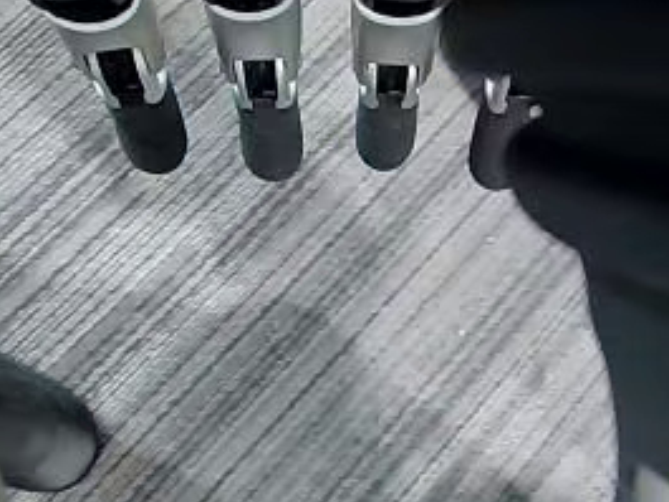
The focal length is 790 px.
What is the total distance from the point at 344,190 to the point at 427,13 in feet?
1.400

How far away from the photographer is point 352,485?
567 mm

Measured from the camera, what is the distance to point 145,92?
0.165 meters

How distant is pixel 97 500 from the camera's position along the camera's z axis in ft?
1.665

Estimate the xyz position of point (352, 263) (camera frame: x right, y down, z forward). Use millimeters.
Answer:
(13, 10, 582)

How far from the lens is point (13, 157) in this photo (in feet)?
1.677

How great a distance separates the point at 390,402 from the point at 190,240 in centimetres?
18.9

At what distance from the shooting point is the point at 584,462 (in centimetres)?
63.3

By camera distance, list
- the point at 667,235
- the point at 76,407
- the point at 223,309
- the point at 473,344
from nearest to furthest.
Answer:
the point at 667,235
the point at 76,407
the point at 223,309
the point at 473,344

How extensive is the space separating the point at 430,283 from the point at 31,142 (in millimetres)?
297

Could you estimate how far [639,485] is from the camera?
0.242 feet

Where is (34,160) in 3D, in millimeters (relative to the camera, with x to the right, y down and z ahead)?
(-194, -57, 515)

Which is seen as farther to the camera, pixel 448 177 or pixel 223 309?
pixel 448 177

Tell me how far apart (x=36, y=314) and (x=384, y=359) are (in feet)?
0.810

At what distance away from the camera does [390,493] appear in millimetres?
577

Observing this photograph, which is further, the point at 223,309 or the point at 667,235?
the point at 223,309

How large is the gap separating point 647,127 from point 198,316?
49.8cm

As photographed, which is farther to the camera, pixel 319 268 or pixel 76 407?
pixel 319 268

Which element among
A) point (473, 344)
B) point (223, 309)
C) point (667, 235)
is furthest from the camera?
point (473, 344)

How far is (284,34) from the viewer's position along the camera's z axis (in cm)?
17.0

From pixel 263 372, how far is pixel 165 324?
3.04 inches

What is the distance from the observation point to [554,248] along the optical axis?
63.8 centimetres

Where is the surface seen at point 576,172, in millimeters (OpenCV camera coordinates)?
(20, -6, 66)
